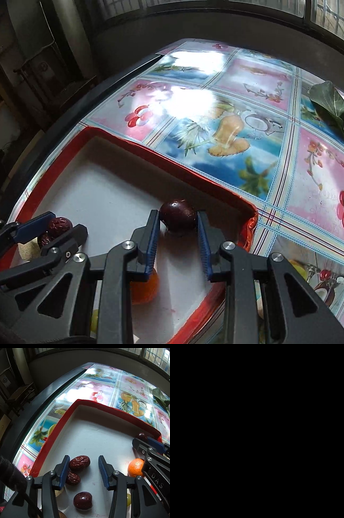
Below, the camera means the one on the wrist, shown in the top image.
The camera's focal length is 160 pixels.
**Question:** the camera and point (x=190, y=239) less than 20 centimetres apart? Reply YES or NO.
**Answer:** YES

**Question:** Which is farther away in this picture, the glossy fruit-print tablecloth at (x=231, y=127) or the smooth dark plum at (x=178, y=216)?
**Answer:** the glossy fruit-print tablecloth

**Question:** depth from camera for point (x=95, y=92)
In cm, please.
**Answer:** about 27 centimetres

